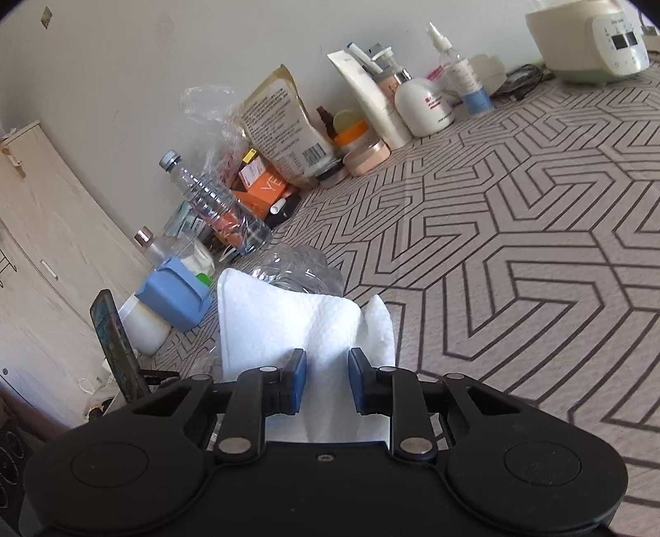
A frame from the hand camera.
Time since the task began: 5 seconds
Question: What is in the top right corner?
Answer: A white appliance with a dark display

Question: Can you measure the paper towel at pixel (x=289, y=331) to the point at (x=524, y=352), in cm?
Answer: ~10.6 centimeters

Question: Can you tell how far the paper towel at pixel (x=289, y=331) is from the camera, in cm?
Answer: ~13.1 centimeters

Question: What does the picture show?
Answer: A black two-fingered gripper is in front of a patterned tabletop with a white cloth, bottles, toiletries and other household items on it.

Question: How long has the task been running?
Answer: The task has been running for 5 seconds.

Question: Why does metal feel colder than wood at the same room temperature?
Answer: Metal conducts heat away from your skin faster than wood does.

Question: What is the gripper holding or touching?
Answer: Apparently a white cloth

